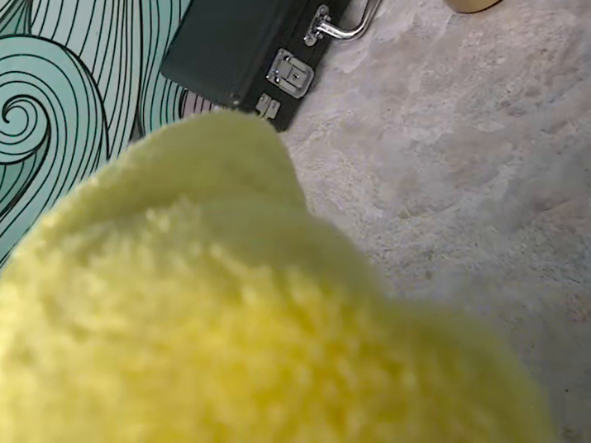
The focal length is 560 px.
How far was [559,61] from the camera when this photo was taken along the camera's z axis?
0.36m

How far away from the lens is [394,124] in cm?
44.0

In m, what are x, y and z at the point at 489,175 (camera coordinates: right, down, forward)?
(0.119, -0.029, 0.373)

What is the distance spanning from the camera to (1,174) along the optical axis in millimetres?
583

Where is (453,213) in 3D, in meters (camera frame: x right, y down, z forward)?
(0.100, -0.007, 0.384)

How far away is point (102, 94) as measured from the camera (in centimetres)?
62.0

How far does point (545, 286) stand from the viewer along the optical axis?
1.090ft

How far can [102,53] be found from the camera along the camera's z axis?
0.60 metres

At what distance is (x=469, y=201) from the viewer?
379 millimetres

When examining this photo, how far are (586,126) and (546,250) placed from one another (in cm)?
7.1

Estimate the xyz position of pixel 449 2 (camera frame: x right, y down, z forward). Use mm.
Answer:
(108, -150, 414)

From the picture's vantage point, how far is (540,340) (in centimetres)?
32.6

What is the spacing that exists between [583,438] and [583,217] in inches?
4.13

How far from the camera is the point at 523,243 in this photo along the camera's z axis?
34.7cm
